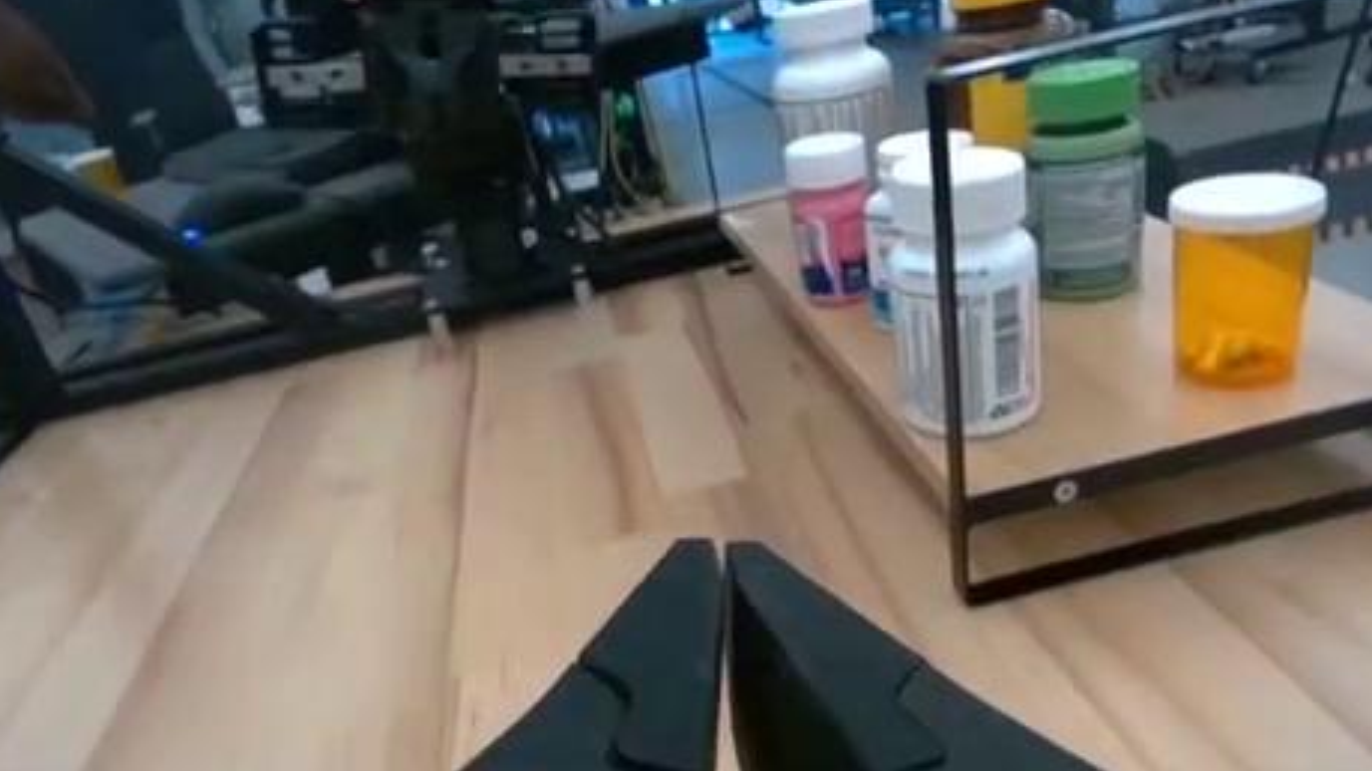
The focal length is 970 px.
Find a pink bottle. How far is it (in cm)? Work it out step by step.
Pixel: (826, 159)
Opposite edges: (824, 136), (828, 303)
Span in pixels = sqrt((828 - 824)^2 + (303 - 136)^2) = 167 px
Actual span ≈ 8.1 cm
Distance from the camera = focal length * actual span / span in pixels = 970 * 8.1 / 167 = 47.0 cm
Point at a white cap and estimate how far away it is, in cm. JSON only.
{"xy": [1250, 204], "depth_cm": 31.8}
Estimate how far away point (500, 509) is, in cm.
46.4
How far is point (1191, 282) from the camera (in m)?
0.340
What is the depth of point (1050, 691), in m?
0.294
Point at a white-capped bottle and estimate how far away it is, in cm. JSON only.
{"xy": [996, 267], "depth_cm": 31.9}
